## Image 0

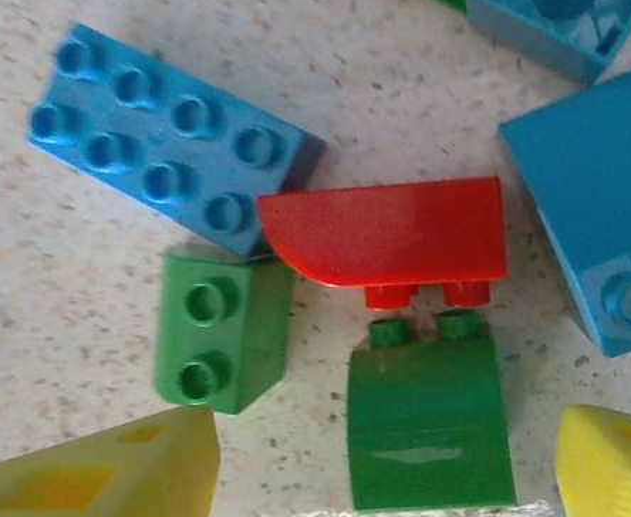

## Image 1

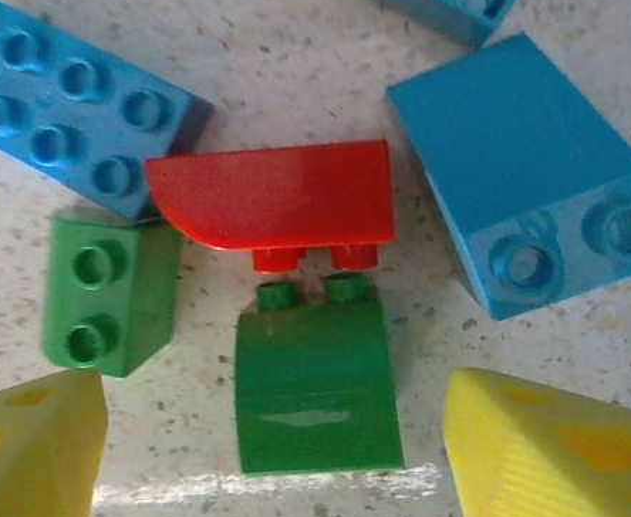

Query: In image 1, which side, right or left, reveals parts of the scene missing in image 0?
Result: right
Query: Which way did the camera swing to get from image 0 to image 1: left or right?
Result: right
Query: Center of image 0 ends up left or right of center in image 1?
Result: left
